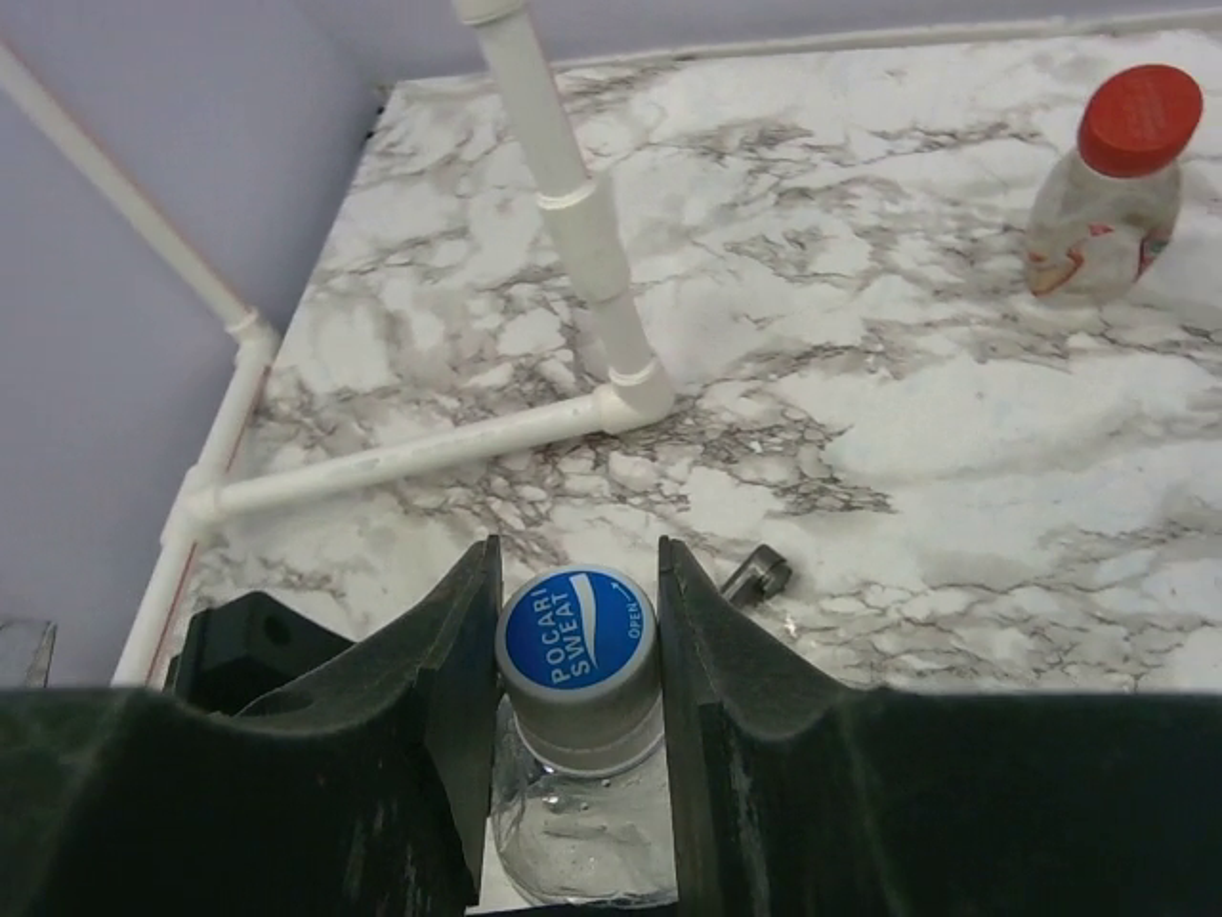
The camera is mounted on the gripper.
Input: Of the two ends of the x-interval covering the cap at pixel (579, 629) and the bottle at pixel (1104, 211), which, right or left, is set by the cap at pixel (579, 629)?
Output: Left.
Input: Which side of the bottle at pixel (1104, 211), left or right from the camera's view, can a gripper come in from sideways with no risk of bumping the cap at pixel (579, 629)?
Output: Right.
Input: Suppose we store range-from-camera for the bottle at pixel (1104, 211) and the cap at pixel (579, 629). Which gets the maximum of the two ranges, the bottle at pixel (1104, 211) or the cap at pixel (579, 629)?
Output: The bottle.
